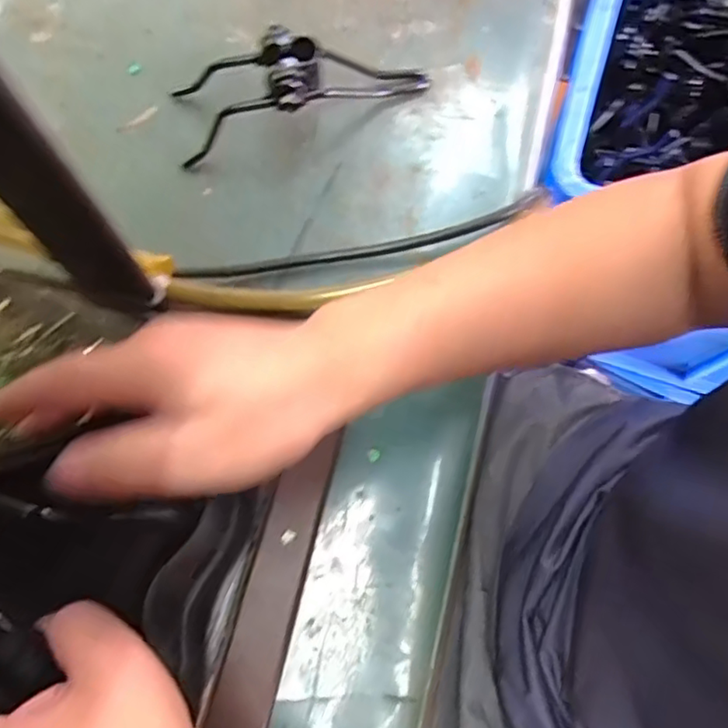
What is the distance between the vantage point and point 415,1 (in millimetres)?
516

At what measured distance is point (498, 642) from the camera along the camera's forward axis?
1.460 ft

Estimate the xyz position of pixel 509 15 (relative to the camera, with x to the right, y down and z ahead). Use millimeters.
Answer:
(124, -298, 521)

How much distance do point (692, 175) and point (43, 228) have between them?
349 millimetres

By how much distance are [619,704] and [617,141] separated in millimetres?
596

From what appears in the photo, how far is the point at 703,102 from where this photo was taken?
644mm

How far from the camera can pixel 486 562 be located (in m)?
0.454

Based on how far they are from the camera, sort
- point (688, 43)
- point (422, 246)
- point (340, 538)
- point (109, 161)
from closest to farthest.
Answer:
point (340, 538), point (422, 246), point (109, 161), point (688, 43)

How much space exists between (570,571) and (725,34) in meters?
0.588

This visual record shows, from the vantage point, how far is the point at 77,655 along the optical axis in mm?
254

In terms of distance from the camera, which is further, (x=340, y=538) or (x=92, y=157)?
(x=92, y=157)

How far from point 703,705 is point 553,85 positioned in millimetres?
435

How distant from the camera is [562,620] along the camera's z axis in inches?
16.16

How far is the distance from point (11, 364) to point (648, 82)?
676 millimetres

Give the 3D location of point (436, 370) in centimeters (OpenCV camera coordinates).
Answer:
(3.5, 0.3, 30.0)

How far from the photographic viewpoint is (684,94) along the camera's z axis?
649 mm

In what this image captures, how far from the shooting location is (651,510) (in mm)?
324

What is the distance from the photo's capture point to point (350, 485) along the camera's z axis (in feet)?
1.292

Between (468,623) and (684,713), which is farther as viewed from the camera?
(468,623)

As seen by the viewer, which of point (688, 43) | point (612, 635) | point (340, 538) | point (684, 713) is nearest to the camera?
point (684, 713)

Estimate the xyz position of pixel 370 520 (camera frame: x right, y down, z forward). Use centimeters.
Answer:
(0.4, 9.9, 38.7)

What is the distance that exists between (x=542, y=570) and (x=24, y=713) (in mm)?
312

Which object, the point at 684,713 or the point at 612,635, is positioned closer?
the point at 684,713
